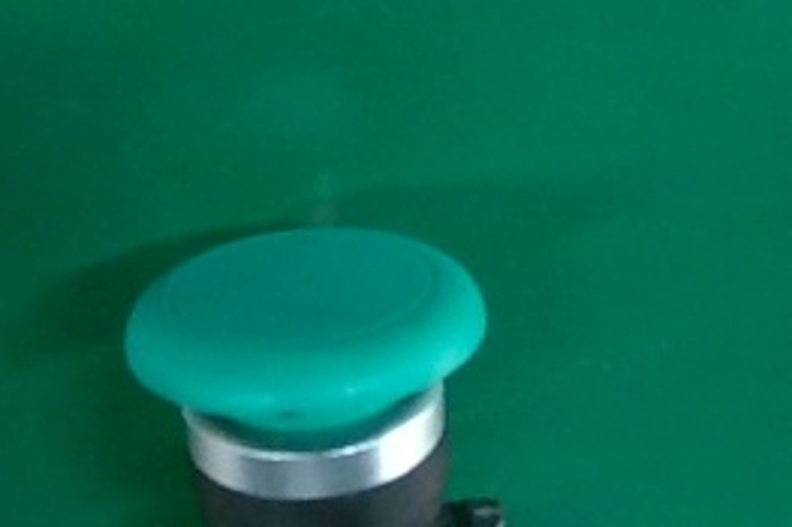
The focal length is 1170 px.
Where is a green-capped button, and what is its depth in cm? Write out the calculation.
Position in the image: (290, 332)
Edges: (127, 338), (480, 338)
Size in pixels = 480 - 127 = 353 px
Real size ≈ 3.8 cm
Distance from the camera = focal length · real size / size in pixels = 1170 · 3.8 / 353 = 12.6 cm
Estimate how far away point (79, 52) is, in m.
0.14
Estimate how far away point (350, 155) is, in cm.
15.4
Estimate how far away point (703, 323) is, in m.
0.17
